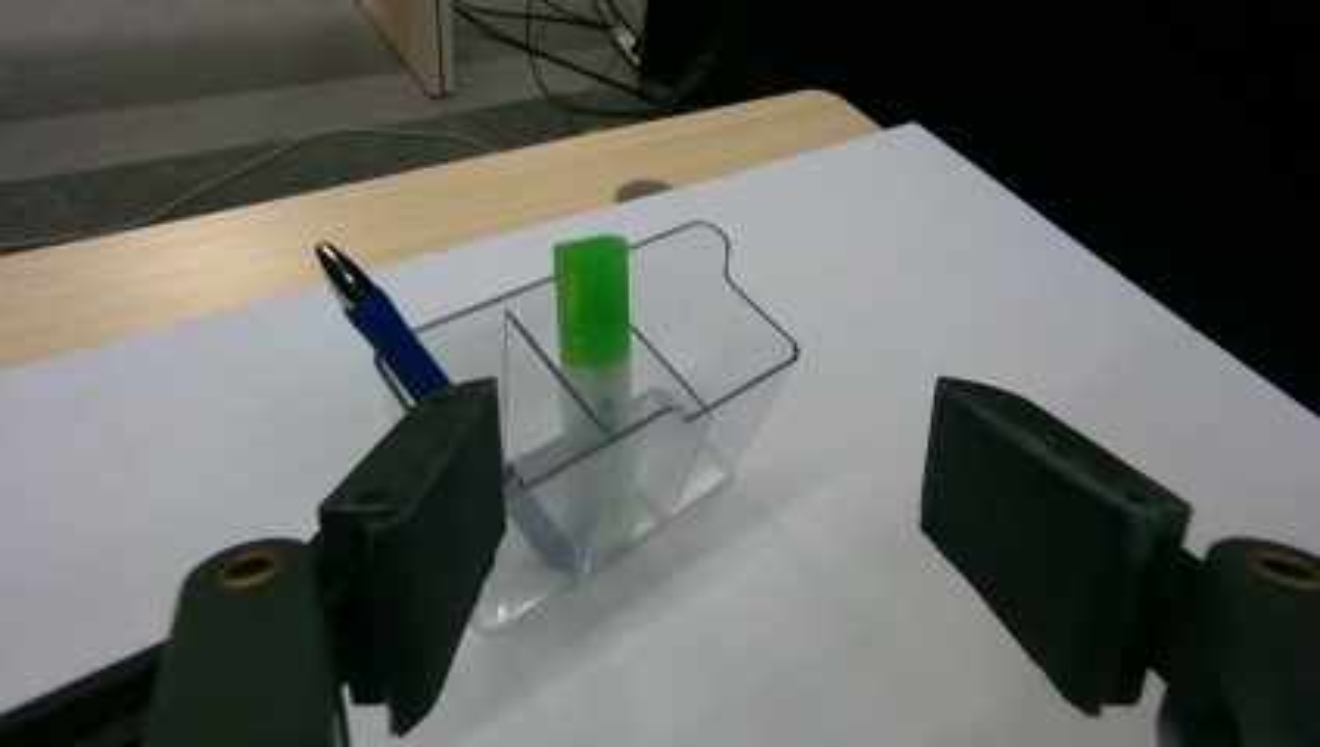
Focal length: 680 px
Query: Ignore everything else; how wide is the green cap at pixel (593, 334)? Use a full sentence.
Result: Side to side, the width of the green cap at pixel (593, 334) is about 22 millimetres.
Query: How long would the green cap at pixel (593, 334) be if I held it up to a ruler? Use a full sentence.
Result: The estimate for the length of the green cap at pixel (593, 334) is 41 millimetres.
